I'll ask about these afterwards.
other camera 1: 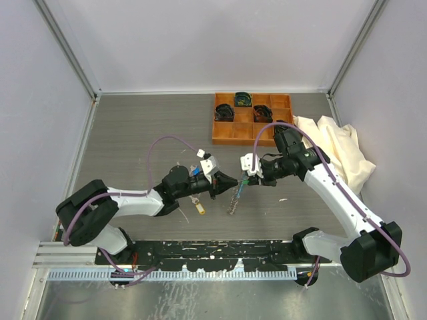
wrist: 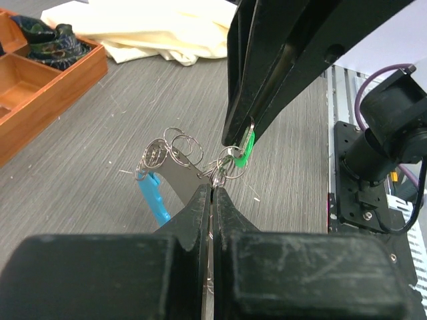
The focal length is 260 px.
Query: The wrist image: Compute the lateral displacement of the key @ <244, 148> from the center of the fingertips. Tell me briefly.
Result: Should be 1.9 centimetres to the right.
